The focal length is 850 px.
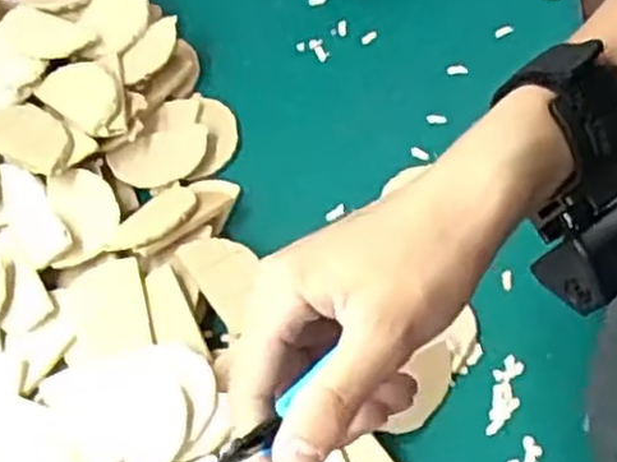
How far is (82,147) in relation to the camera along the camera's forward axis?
22.49 inches

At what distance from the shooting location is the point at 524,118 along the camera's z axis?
11.86 inches

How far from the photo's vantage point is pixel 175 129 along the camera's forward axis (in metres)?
0.599

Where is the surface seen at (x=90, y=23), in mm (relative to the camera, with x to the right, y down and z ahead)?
(-151, -145, 608)

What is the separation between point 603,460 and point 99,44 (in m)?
0.427

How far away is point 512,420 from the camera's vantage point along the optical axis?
0.496 meters

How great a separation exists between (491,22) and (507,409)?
0.969ft

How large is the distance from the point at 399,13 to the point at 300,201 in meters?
0.174

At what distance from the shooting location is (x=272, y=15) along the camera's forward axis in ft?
2.155

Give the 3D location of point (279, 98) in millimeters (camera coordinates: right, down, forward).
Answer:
(-20, -98, 630)

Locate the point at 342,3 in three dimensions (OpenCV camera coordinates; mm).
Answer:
(28, -175, 652)

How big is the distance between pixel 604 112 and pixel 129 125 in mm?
364

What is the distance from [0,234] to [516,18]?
39.3cm

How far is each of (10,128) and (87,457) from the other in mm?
223

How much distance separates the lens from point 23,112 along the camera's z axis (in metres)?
0.582

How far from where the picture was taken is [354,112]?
2.032ft

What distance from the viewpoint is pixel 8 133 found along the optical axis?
0.567m

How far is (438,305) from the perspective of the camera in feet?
0.896
